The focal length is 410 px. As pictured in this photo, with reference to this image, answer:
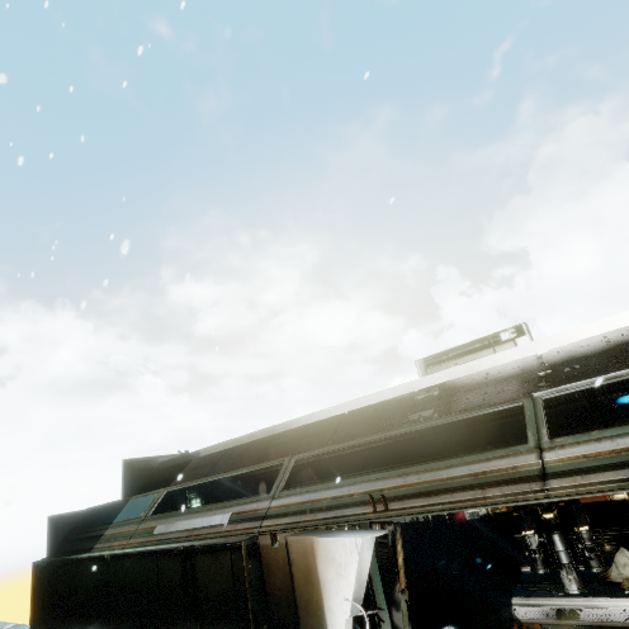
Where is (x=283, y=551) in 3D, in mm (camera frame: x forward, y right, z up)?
(4871, -381, -2931)

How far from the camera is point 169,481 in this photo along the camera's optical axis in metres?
10.1

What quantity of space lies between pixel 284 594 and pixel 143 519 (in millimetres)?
4158

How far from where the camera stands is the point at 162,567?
19.5 ft

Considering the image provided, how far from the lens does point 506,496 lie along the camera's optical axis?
3.56 metres

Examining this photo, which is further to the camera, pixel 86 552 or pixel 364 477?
pixel 86 552

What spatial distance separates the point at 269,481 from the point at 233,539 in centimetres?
922

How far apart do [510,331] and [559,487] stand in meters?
6.10

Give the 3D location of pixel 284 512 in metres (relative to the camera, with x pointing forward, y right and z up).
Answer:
(5.26, -0.39, -2.65)

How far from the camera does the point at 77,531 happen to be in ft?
30.3

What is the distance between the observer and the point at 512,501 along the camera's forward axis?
3485 mm

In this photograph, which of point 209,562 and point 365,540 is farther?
point 209,562

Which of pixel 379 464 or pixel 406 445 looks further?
pixel 379 464

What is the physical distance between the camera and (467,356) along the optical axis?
9394mm

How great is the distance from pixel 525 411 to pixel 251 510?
3924 mm

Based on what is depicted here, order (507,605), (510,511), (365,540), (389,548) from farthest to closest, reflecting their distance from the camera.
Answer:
(510,511) > (507,605) > (389,548) > (365,540)

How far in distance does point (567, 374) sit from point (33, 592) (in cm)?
1129

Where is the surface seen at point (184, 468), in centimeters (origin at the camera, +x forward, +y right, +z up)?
(1028, -334, -402)

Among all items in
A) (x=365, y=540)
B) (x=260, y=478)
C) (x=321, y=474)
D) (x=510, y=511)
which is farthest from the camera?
(x=260, y=478)

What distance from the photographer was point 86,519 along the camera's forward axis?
9.56 metres

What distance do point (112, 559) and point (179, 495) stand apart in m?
5.32

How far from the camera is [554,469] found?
3497 mm

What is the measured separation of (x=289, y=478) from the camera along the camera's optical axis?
44.0 feet
